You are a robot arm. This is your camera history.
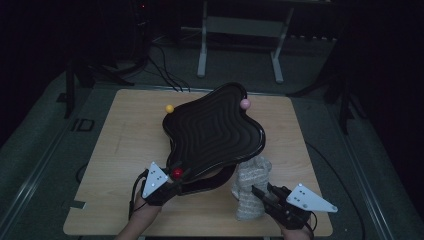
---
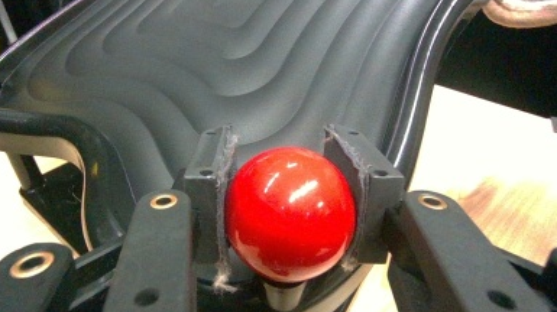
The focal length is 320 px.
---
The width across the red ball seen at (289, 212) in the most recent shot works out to 0.033 m.
